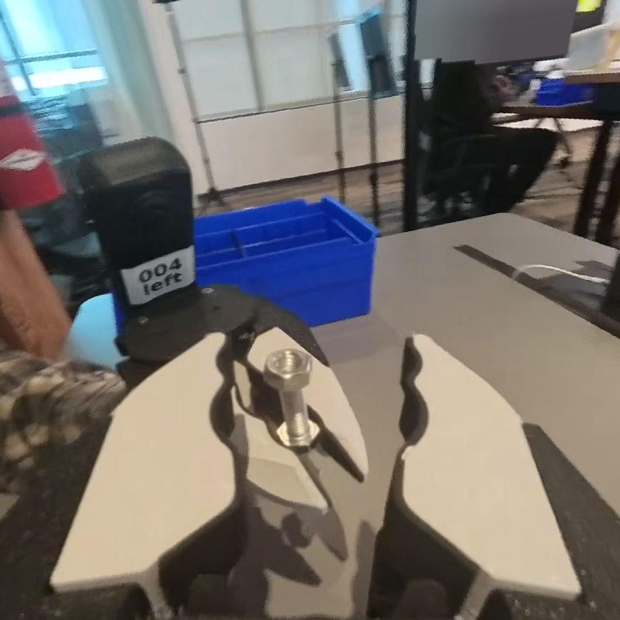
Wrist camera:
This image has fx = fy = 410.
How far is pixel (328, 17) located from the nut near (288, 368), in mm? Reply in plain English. The segment joining pixel (328, 17) and the nut near (288, 368) has a length of 5531 mm.
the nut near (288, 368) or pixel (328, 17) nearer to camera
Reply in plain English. Of the two, the nut near (288, 368) and pixel (328, 17), the one nearest the camera is the nut near (288, 368).
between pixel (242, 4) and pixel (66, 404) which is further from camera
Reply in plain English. Looking at pixel (242, 4) and pixel (66, 404), the one further back is pixel (242, 4).
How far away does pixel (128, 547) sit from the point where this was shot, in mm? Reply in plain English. Pixel (128, 547) lies at roughly 60 mm from the camera.
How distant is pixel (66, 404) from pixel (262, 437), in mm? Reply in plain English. Going straight from pixel (262, 437) to pixel (66, 404) covers 216 mm.
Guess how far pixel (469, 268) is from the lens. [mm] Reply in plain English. The range from the camera to pixel (469, 268) is 598 mm.
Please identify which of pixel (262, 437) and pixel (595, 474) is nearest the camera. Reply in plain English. The nearer to the camera, of pixel (262, 437) and pixel (595, 474), is pixel (262, 437).
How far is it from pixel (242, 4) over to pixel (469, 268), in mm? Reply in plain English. Going straight from pixel (242, 4) to pixel (469, 268) covers 5012 mm.
